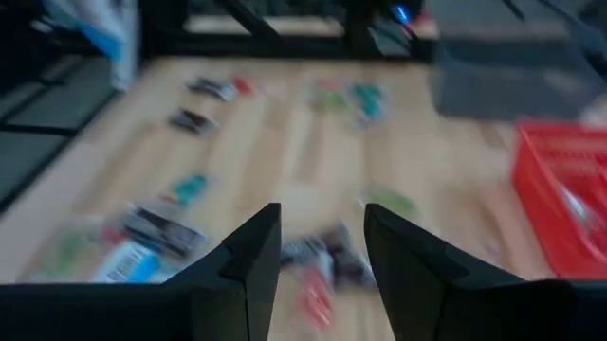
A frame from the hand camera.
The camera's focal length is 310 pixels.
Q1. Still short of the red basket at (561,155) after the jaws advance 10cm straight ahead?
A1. Yes.

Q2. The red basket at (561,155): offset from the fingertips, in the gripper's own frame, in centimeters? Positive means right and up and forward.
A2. (25.5, -4.2, 20.2)

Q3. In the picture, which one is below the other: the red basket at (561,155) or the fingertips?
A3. The fingertips.

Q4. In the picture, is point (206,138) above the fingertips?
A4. Yes.

